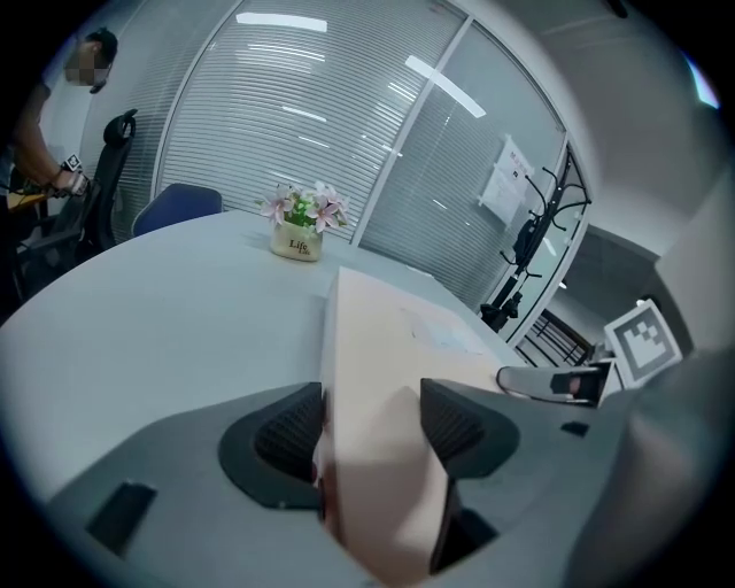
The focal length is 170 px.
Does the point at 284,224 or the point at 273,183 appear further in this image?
the point at 273,183

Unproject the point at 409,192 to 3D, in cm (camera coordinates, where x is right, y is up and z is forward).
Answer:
(18.6, 46.6, 70.8)

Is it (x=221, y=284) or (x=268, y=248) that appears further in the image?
(x=268, y=248)

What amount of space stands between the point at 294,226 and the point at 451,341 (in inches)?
13.76

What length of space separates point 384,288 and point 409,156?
0.756m

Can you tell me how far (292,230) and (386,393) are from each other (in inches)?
13.80

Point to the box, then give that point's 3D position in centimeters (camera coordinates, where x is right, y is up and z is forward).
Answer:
(368,380), at (0.0, -5.3, 9.9)

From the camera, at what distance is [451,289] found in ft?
3.402

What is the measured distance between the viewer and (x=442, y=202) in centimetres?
75.2

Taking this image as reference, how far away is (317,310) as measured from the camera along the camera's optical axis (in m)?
0.247

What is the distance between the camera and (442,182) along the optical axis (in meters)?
0.700

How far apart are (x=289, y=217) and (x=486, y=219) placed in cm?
101.5

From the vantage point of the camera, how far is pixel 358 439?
69 millimetres

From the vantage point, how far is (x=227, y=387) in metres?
0.104

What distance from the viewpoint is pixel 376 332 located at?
12.8 cm

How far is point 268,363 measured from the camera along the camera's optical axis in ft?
0.467

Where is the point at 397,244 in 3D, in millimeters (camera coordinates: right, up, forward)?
(145, 249, 827)

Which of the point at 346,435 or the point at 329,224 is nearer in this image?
the point at 346,435
